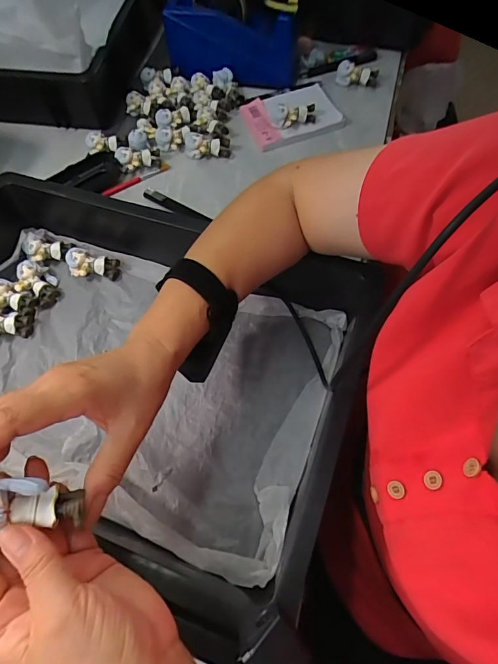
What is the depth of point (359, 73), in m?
0.577
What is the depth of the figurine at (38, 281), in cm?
48.8
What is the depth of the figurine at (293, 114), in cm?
55.6
